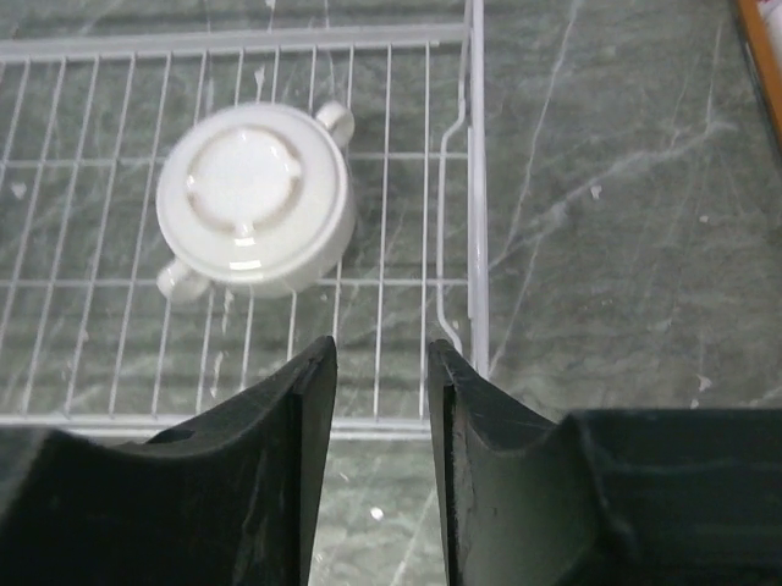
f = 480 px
(1) How far apart sideways are the gripper tips and the dish rack at (102, 360), and in what direction (centimetres)? Digits only. Positive means left.
Solution: 20.7
(2) How far in front of the end effector tip, along its axis, is the dish rack at (102, 360) (centimetres)? Digits only.
Solution: 9.1
